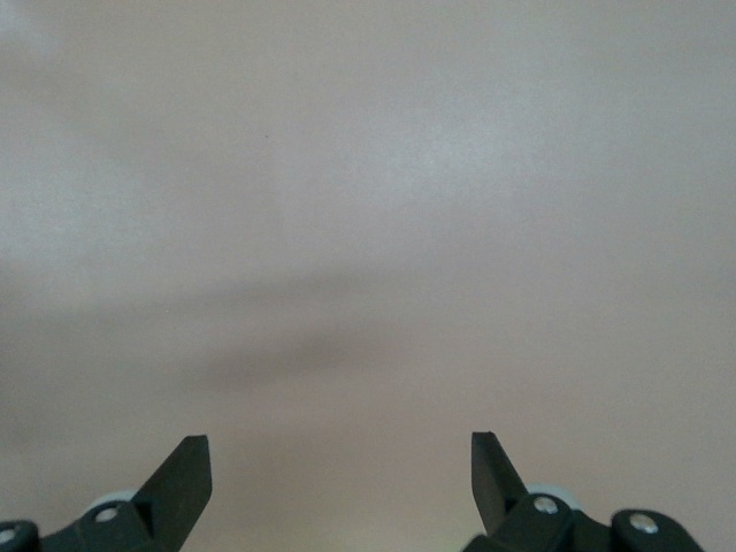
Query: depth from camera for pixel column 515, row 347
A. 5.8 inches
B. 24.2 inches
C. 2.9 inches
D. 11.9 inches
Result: B
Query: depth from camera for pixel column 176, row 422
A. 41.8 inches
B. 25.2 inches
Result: B
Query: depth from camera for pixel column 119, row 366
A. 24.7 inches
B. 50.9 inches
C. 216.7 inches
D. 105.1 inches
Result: A
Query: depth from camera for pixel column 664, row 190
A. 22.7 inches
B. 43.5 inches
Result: A
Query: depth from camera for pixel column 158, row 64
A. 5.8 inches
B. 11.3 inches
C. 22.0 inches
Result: C
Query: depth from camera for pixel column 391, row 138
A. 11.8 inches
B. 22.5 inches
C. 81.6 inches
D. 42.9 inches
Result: B
